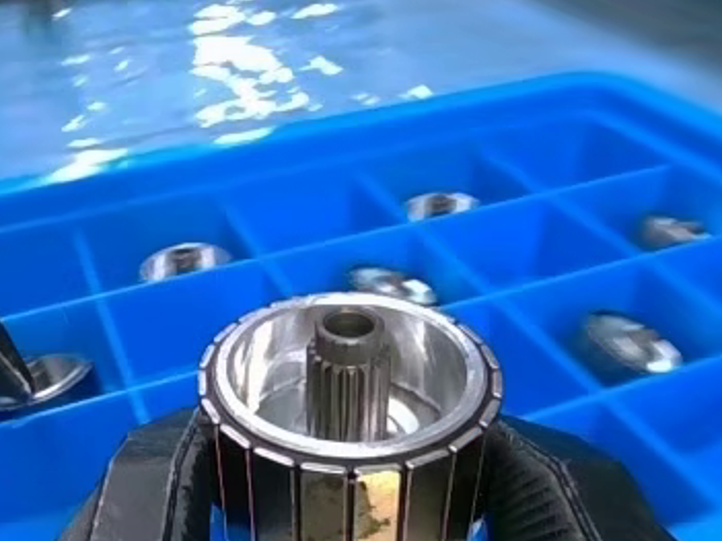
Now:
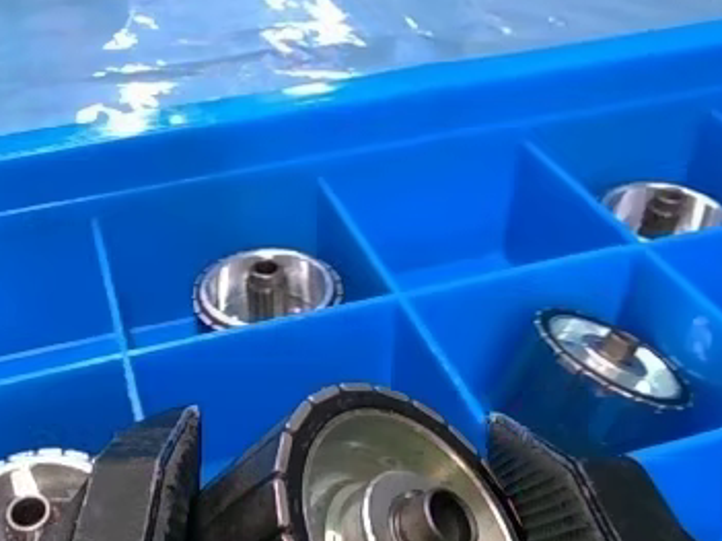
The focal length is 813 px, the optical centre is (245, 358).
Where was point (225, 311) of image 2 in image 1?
[157, 277]
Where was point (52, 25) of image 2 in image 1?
[25, 113]
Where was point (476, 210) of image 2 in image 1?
[325, 216]
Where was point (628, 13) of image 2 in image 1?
[464, 86]
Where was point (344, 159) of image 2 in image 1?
[233, 184]
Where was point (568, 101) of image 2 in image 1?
[379, 143]
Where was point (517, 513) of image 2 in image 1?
on the gripper
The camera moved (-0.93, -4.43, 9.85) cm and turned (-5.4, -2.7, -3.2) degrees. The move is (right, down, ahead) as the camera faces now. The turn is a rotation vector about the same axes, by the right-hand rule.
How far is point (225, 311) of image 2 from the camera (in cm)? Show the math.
In image 1: (157, 277)
Lens distortion: small
With the camera's turn undone = (157, 277) rotated by (5.4, 2.7, 3.2) degrees = (201, 195)
Shift in y = 195 − 311 = -116 px
Pixels from centre = 195 − 358 = -163 px
Depth = (focal length × move down − pixels from centre × move ahead) / shift = (813 × (-4.43) − (-163) × 9.85) / (-116) = (-3601.59 − (-1605.55)) / (-116) = -1996.04 / (-116) = 17.2 cm
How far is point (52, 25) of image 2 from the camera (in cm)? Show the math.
In image 1: (25, 113)
Lens distortion: small
With the camera's turn undone = (25, 113) rotated by (5.4, 2.7, 3.2) degrees = (75, 19)
Shift in x = 75 − 52 = 23 px
Pixels from centre = 75 − 245 = -170 px
Depth = (focal length × move right − pixels from centre × move ahead) / shift = (813 × (-0.93) − (-170) × 9.85) / 23 = (-756.09 − (-1674.5)) / 23 = 918.41 / 23 = 39.9 cm
